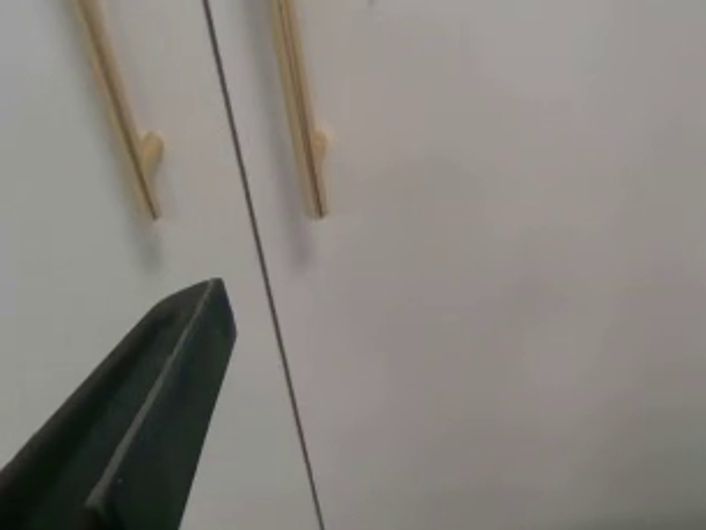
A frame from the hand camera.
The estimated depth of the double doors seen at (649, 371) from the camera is 44.6 cm.
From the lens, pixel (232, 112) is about 38.6 cm away.
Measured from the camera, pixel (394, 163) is 38.8 cm away.
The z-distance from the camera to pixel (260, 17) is 35.7 cm.
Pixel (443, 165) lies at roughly 38.6 cm from the camera.
